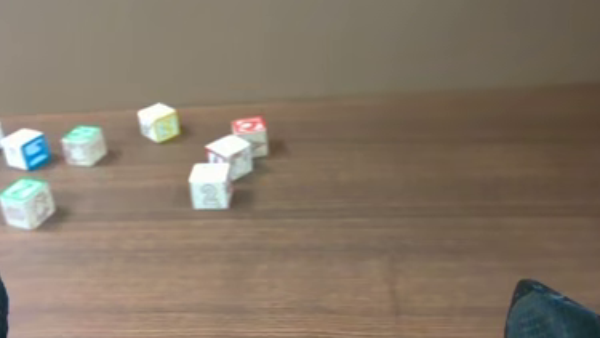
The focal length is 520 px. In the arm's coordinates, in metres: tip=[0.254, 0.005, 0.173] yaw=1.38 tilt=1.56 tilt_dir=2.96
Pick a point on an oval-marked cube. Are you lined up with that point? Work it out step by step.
Oval-marked cube: at (26, 204)
Spot straight below the gripper: below the picture
Error right in the picture ≈ -0.206 m
Error up in the picture ≈ 0.281 m
Picture right, in the arm's axes = (cos(yaw), sin(yaw)) = (cos(1.38), sin(1.38)) = (0.190, 0.982)
Picture up, in the arm's axes = (-sin(yaw), cos(yaw)) = (-0.982, 0.190)
Move = error right * picture right + error up * picture up = -0.206 * (0.190, 0.982) + 0.281 * (-0.982, 0.190) = (-0.315, -0.149) m
Target = tip + move = (0.254, 0.005) + (-0.315, -0.149) = (-0.061, -0.144) m
Distance to move = sqrt((-0.315)^2 + (-0.149)^2) = 0.348 m
Lined up (within 0.02 m)? 0.348 >= 0.02, so no
